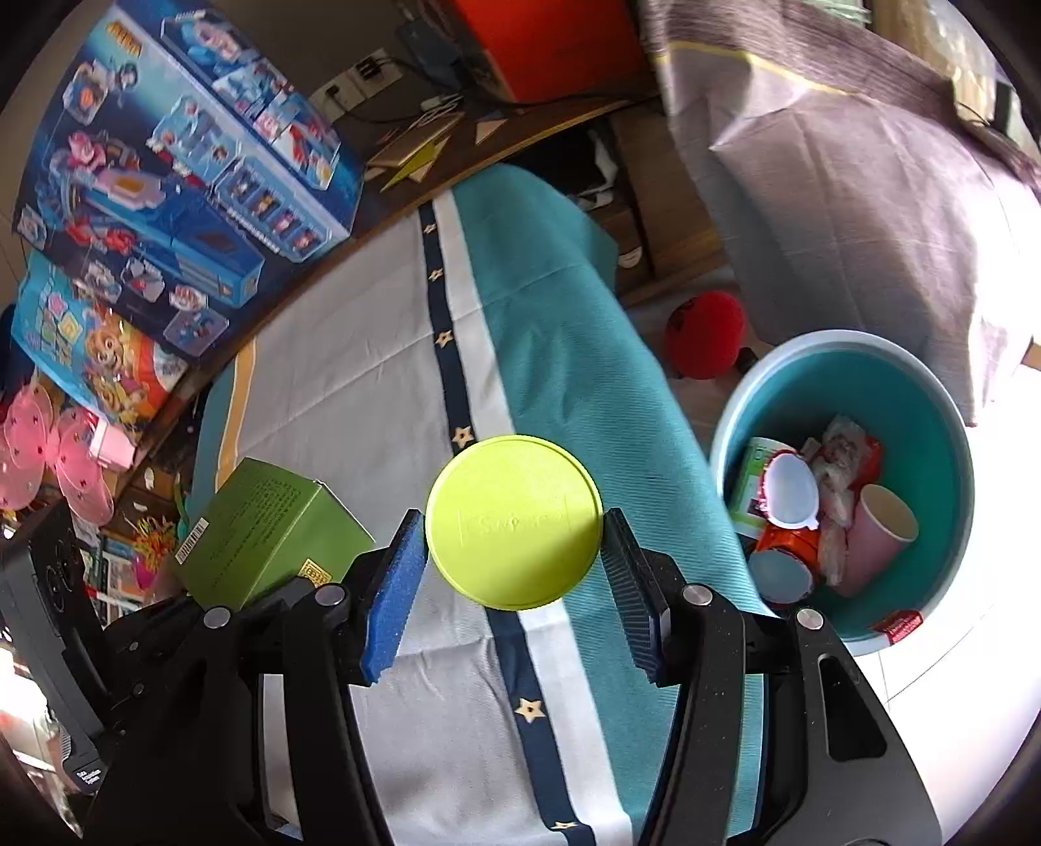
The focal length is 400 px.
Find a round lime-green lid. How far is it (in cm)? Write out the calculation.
Location: (514, 512)
Opposite edges: (513, 435), (513, 610)
Size in pixels = 610 - 435 = 175 px
True size ≈ 5.4 cm
Distance from the camera = focal length · true size / size in pixels = 400 · 5.4 / 175 = 12.3 cm
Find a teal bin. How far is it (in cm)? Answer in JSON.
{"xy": [814, 377], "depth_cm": 26.5}
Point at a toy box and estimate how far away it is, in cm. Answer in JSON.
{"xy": [193, 233], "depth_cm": 35.0}
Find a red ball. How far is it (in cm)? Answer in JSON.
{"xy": [706, 327], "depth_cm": 60.2}
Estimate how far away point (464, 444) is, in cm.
26.5
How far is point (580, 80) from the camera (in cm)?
37.2
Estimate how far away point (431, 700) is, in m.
0.20
